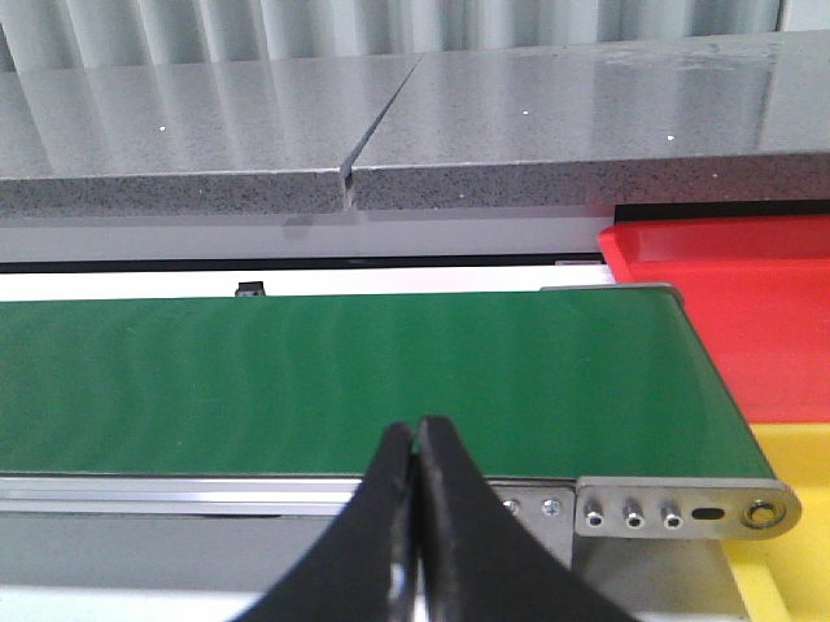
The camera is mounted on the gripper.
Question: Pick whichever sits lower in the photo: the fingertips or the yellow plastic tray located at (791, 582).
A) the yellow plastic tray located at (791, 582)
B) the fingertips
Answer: A) the yellow plastic tray located at (791, 582)

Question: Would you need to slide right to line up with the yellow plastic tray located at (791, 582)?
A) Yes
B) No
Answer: A) Yes

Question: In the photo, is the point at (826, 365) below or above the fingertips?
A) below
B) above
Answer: B) above

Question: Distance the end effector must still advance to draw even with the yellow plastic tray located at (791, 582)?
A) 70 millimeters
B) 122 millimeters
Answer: B) 122 millimeters

